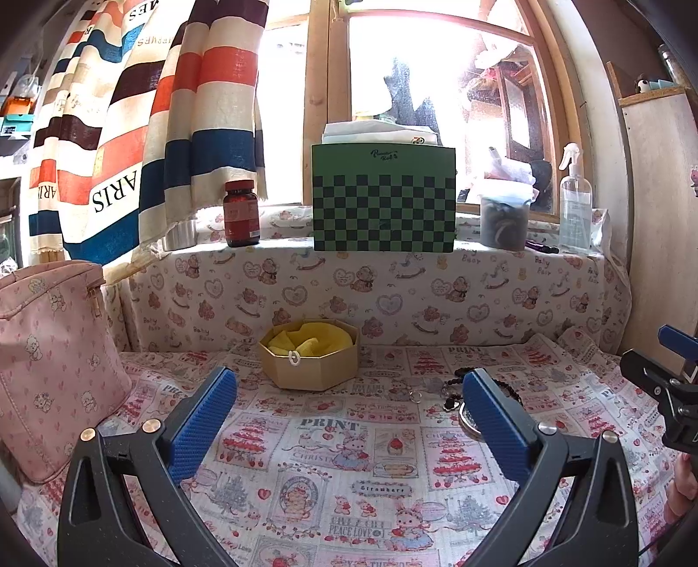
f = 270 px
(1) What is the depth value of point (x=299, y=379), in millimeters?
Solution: 273 mm.
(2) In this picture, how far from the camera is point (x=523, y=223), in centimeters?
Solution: 33.3 cm.
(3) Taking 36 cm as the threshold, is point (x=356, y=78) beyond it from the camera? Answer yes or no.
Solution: Yes.
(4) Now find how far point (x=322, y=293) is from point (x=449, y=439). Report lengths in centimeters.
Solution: 24.6 cm.
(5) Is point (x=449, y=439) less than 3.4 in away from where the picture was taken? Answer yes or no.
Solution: No.
